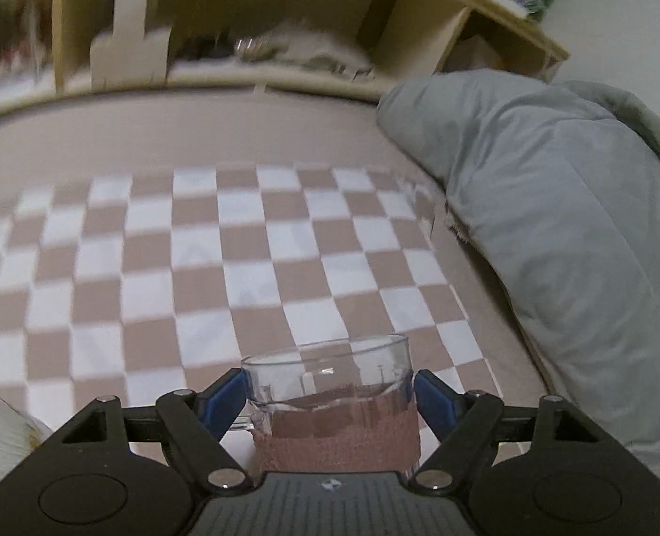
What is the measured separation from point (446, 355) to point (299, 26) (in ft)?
2.056

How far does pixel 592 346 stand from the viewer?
0.311 m

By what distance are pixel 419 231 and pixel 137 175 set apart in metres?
0.275

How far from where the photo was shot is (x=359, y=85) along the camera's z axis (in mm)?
614

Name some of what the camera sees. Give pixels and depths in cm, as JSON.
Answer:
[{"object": "cup", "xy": [331, 402], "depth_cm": 11.9}]

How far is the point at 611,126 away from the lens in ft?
1.279

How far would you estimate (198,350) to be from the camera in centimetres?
21.3

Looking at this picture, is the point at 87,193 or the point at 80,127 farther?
the point at 80,127

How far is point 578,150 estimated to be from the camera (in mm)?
370

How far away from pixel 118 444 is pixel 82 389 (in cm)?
15.4

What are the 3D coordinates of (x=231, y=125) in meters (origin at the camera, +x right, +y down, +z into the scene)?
(-0.135, -0.198, 0.444)

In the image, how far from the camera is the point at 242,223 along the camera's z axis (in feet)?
0.920

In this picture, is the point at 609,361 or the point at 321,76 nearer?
the point at 609,361

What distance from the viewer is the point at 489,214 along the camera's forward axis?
1.378ft

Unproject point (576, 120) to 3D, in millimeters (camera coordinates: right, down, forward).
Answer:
(364, -227, 395)

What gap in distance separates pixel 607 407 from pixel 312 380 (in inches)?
15.10

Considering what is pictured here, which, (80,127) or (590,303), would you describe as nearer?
(590,303)

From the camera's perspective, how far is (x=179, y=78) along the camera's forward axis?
47.0 cm
